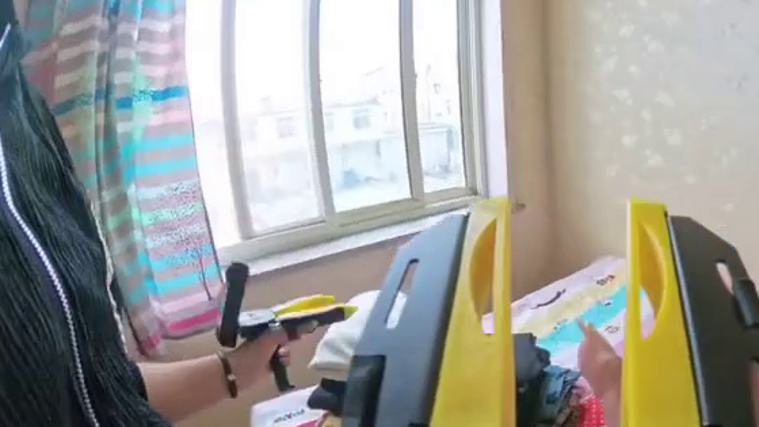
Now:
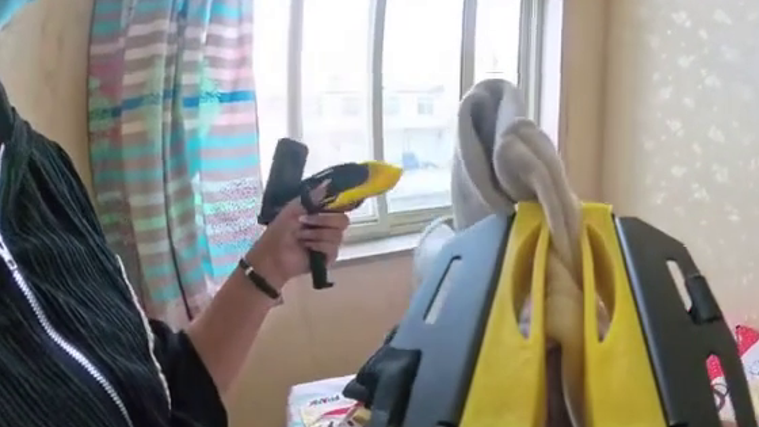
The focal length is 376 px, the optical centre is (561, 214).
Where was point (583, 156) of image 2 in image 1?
[531, 135]
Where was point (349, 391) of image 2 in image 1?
[314, 401]
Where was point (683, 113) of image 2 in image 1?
[629, 81]
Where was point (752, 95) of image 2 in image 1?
[697, 56]
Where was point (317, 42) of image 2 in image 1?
[251, 36]
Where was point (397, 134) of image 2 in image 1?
[338, 129]
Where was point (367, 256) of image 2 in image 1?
[317, 259]
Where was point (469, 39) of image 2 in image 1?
[406, 25]
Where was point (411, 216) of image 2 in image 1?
[360, 213]
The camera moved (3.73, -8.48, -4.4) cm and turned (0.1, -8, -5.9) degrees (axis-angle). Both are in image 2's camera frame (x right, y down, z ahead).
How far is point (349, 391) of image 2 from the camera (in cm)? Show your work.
Match in image 1: (314, 401)
Lens distortion: too large to triangulate
Depth by eye ≈ 83.6 cm
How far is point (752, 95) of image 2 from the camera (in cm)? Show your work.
Match in image 1: (697, 56)
Lens distortion: too large to triangulate
Depth by eye ≈ 122.1 cm
